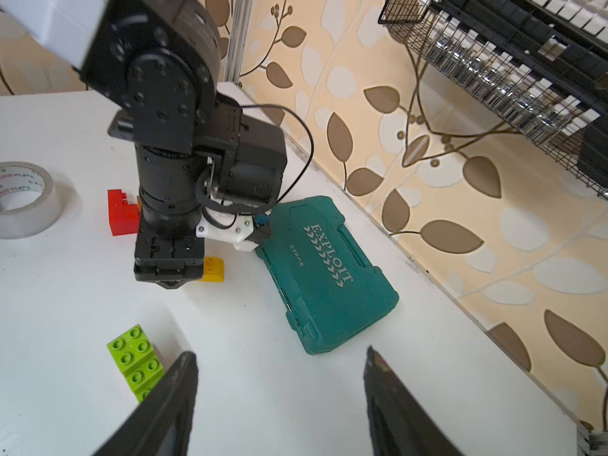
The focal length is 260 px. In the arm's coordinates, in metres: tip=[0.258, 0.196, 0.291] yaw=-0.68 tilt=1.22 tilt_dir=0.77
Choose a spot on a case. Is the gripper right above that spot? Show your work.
Case: at (323, 276)
Going straight down, the gripper lands at: (205, 438)
Error right in the image ≈ 0.145 m
Error up in the image ≈ 0.198 m
Image right, in the arm's axes = (cos(yaw), sin(yaw)) = (cos(-0.68), sin(-0.68)) = (0.778, -0.629)
Image up, in the arm's axes = (-sin(yaw), cos(yaw)) = (0.629, 0.778)
Move = error right · image right + error up · image up = 0.145 · (0.778, -0.629) + 0.198 · (0.629, 0.778) = (0.237, 0.063) m
Target = tip + move = (0.258, 0.196) + (0.237, 0.063) = (0.495, 0.259) m
Length of the move = √(0.237² + 0.063²) = 0.245 m
Lined up (within 0.02 m)? 0.245 ≥ 0.02, so no
